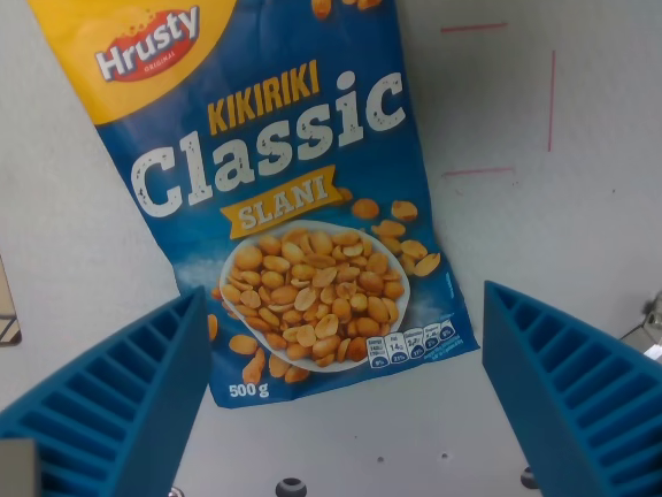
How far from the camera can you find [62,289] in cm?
29.2

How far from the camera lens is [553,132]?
0.266 m

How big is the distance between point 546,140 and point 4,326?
23.6 cm

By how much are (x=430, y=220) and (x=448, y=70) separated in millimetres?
55

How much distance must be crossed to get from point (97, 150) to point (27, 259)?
58mm

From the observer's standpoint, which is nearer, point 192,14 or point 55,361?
point 192,14

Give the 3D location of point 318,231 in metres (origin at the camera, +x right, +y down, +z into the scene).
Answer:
(-0.004, -0.006, 0.258)

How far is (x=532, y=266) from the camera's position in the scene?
0.289 meters

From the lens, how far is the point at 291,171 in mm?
249

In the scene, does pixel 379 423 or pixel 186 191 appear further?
pixel 379 423

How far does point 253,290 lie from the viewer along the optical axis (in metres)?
0.275

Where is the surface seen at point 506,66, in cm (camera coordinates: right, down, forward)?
(6.4, -6.7, 25.5)

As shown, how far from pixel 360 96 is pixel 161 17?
0.071 m

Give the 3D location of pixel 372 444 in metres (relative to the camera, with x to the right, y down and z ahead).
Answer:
(0.020, 0.092, 0.327)

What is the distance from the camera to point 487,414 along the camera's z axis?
32.0 centimetres

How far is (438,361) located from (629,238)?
94 mm

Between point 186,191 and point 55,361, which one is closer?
point 186,191

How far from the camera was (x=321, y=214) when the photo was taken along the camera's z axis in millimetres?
254

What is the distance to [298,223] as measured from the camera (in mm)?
257

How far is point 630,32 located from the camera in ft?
0.822

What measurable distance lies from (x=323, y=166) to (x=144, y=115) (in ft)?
0.215
